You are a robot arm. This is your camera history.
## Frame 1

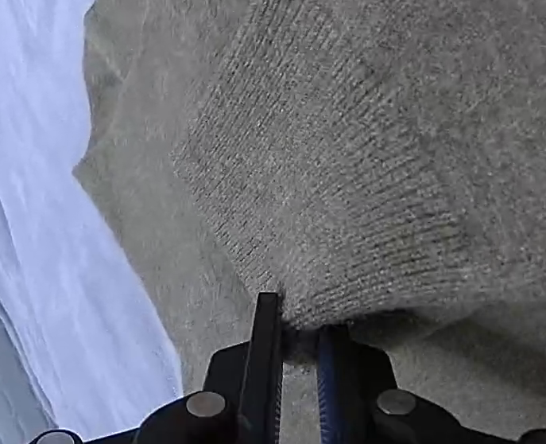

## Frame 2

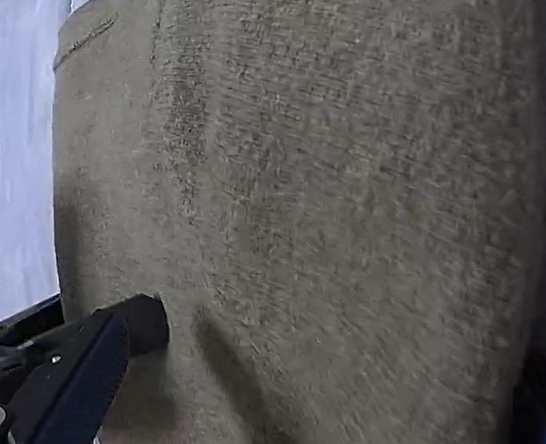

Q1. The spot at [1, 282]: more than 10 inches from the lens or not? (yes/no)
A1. yes

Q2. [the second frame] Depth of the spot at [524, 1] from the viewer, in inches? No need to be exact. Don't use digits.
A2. two inches

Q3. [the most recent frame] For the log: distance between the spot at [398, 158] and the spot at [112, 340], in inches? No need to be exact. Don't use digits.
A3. three inches

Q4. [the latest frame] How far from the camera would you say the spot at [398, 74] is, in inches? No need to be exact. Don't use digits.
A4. three inches

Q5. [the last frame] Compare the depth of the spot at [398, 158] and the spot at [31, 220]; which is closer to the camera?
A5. the spot at [398, 158]

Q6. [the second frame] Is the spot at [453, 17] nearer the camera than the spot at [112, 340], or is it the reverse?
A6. the spot at [453, 17]

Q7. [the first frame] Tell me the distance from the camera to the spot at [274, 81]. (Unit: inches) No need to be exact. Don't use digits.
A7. five inches

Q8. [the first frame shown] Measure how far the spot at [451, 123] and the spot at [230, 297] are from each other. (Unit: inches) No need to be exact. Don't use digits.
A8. four inches

